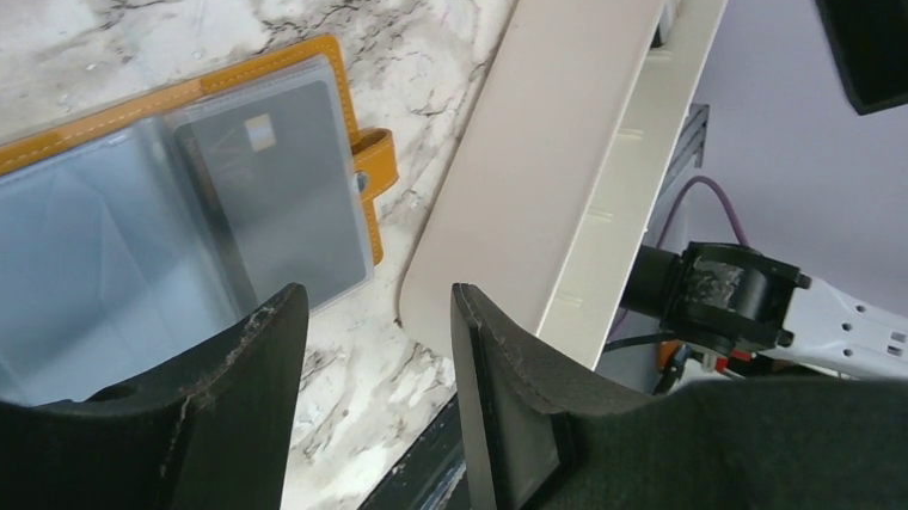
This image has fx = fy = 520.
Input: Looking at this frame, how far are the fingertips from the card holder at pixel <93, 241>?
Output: That's about 8.1 cm.
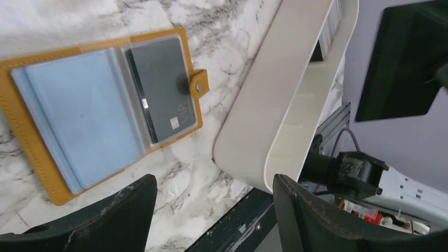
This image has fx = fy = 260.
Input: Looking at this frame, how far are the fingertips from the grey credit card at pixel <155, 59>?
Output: That's about 13.3 cm.
